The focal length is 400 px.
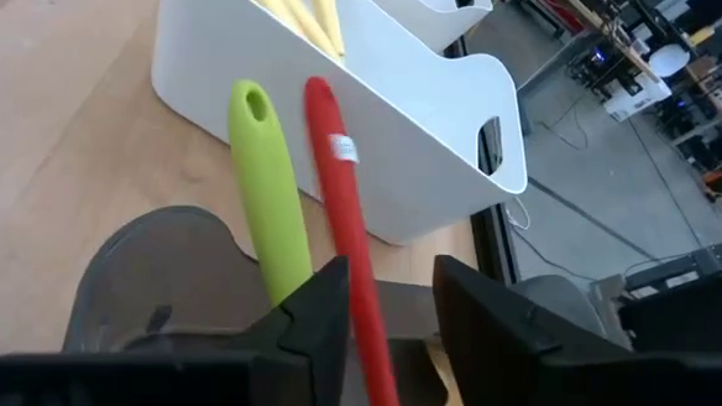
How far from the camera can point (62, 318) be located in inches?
5.41

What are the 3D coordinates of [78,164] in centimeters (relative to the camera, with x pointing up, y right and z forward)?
(1.6, -12.0, 16.6)

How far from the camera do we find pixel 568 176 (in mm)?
2855

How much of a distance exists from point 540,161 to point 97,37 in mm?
2842

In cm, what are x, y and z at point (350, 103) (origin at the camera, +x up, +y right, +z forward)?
(4.3, -0.5, 17.3)

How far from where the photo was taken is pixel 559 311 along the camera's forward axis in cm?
17.9

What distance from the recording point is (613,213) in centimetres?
301.4

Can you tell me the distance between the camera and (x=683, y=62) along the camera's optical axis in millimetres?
4050

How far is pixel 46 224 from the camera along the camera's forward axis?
0.486 ft

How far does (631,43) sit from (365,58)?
114.61 inches

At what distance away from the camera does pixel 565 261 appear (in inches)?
87.12

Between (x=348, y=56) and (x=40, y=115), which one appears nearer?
(x=40, y=115)

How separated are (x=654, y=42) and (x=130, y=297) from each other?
17.152 feet

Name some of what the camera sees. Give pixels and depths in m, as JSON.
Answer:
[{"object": "red spoon", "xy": [352, 225], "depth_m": 0.132}, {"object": "green spatula", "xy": [270, 188], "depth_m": 0.121}]

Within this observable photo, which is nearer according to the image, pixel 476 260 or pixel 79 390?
pixel 79 390

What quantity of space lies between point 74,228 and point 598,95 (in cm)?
484.9

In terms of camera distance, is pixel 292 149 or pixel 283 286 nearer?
pixel 283 286

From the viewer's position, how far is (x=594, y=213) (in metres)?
2.80
